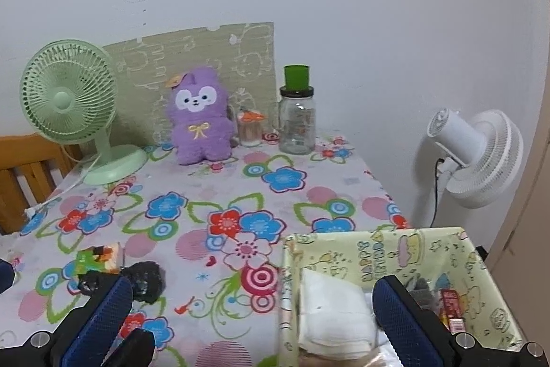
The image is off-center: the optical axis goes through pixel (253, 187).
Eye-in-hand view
Where would the purple plush toy be in the camera's coordinate system (x right, y up, z backward)? Give x, y, z in inches.
Answer:
(-4.5, 7.4, -23.4)
x, y, z in inches of the white fan relative to the camera (x right, y up, z backward)?
Answer:
(23.4, 4.6, -22.2)
